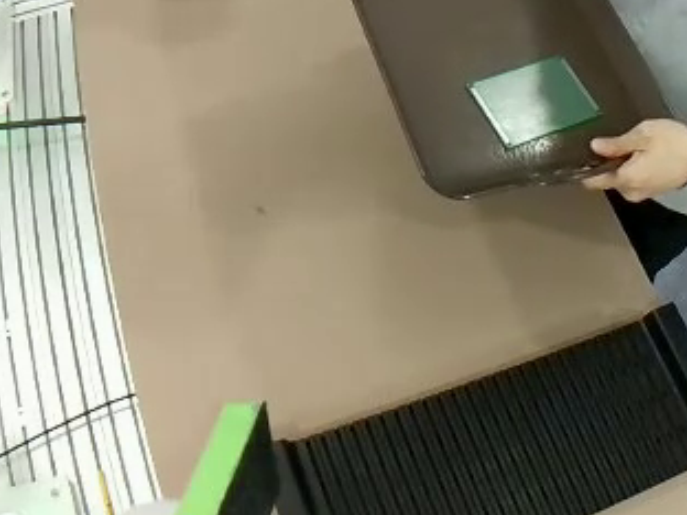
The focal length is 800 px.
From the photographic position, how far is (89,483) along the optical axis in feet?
2.961

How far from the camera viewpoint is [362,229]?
0.905 meters

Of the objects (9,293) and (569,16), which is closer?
(569,16)

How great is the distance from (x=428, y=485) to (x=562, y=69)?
451 mm

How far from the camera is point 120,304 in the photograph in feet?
2.823

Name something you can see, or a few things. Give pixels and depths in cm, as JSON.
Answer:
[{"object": "PCB", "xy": [533, 100], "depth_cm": 76.3}]

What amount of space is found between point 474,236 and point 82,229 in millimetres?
530

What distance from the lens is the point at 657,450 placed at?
2.533 ft

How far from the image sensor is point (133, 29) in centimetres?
102.7

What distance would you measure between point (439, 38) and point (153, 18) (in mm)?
452

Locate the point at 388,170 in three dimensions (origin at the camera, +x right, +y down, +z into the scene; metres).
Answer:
(0.053, -0.104, 0.941)

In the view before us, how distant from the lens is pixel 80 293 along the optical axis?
39.75 inches

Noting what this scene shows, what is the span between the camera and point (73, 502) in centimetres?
88.5

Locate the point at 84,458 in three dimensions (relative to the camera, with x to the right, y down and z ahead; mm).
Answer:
(-321, 246, 914)

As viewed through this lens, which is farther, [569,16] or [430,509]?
[569,16]

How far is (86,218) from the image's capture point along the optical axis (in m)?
1.049

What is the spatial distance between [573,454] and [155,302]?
0.478 metres

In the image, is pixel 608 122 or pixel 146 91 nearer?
pixel 608 122
